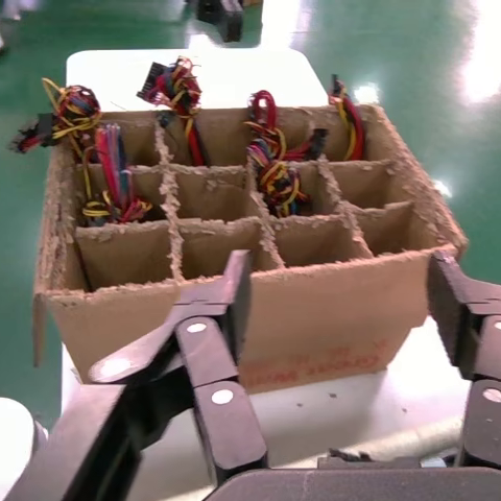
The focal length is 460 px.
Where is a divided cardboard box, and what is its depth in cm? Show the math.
Position in the image: (95, 265)
Edges: (39, 255), (465, 244)
Size in the image = sqrt((465 - 39)^2 + (255 - 244)^2) = 426 px
Real size ≈ 39.7 cm
Distance from the camera = focal length * real size / size in the image = 460 * 39.7 / 426 = 42.9 cm
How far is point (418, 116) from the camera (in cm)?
243.3
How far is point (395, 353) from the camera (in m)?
0.610
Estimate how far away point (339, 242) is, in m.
0.509
